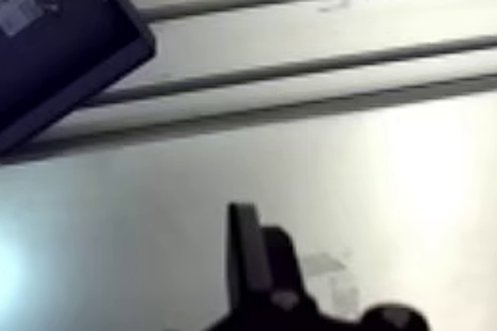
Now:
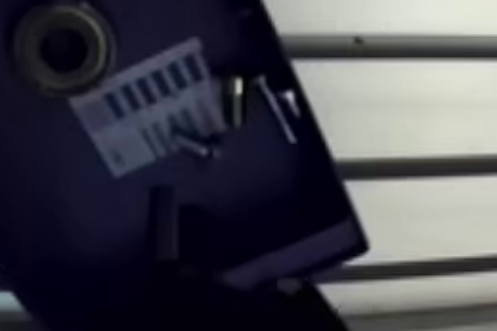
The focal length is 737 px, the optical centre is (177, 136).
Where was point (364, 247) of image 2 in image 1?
[152, 54]
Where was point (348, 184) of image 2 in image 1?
[154, 23]
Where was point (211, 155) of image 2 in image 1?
[60, 14]
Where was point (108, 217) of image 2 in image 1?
[11, 63]
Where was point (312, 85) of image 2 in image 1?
out of view
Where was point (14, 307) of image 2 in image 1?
out of view
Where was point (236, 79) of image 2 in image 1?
out of view
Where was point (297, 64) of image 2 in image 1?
out of view
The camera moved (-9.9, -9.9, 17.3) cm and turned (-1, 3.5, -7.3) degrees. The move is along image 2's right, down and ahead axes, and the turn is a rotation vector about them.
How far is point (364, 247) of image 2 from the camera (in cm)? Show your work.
In image 1: (152, 54)
Lens distortion: too large to triangulate
Depth ≈ 25.6 cm
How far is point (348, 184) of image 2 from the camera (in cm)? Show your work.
In image 1: (154, 23)
Lens distortion: small
Corrected for the turn = (154, 23) rotated by (1, -3.5, 7.3) degrees = (124, 5)
Disparity in x = 124 - 348 = -224 px
Pixels from centre = 124 - 177 = -53 px
Depth = (focal length · move right - pixels from centre · move ahead) / disparity = (737 · (-9.9) - (-53) · 17.3) / (-224) = (-7296.3 - (-916.9)) / (-224) = -6379.4 / (-224) = 28.5 cm
